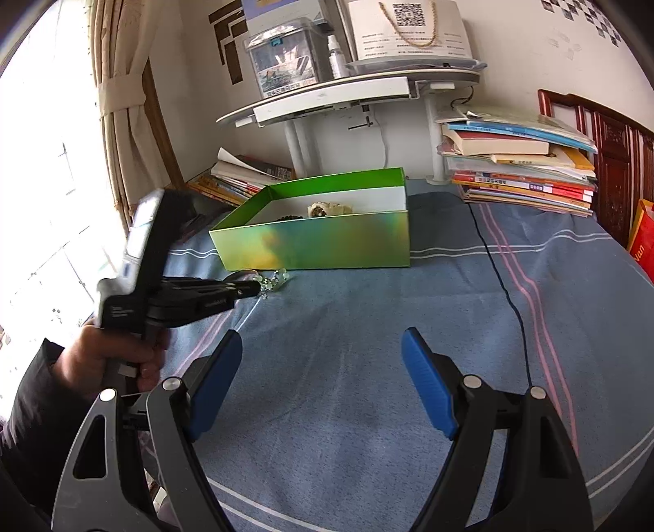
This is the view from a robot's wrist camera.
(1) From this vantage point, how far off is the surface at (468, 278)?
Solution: approx. 0.249 m
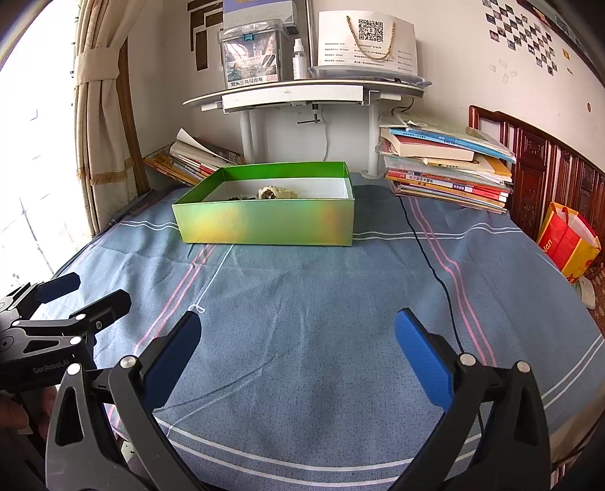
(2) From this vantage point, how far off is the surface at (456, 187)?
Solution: approx. 0.408 m
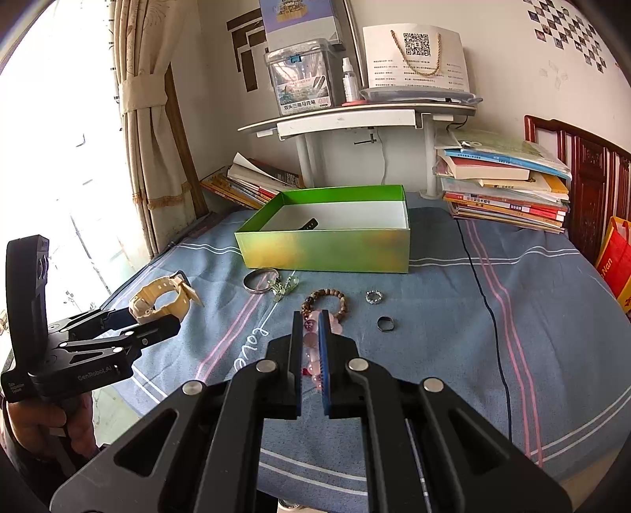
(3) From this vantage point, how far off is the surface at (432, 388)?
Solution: approx. 0.058 m
